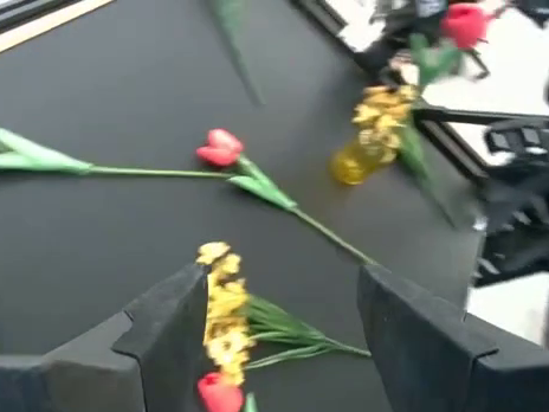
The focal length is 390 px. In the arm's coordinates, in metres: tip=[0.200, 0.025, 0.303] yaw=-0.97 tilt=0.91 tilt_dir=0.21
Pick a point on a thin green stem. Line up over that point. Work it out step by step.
Thin green stem: at (103, 171)
Where the gripper would land: (117, 372)
Error right in the image: about -0.047 m
Error up in the image: about 0.212 m
Image right, in the arm's axes = (cos(yaw), sin(yaw)) = (cos(-0.97), sin(-0.97)) = (0.565, -0.825)
Image up, in the arm's axes = (-sin(yaw), cos(yaw)) = (0.825, 0.565)
Move = error right * image right + error up * image up = -0.047 * (0.565, -0.825) + 0.212 * (0.825, 0.565) = (0.148, 0.159) m
New position = tip + move = (0.200, 0.025) + (0.148, 0.159) = (0.348, 0.184) m
Distance to move = sqrt(0.148^2 + 0.159^2) = 0.217 m
Lined up already (within 0.02 m)? 0.217 >= 0.02, so no
